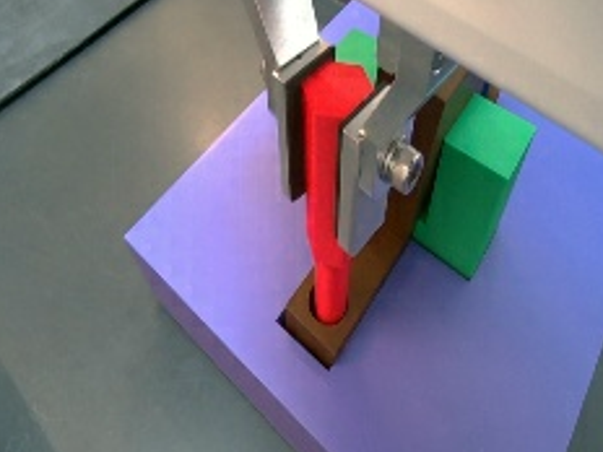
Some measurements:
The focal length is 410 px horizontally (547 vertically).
gripper aperture needed for the green block near x=482, y=157, in inches?
Answer:
About 1.2 inches.
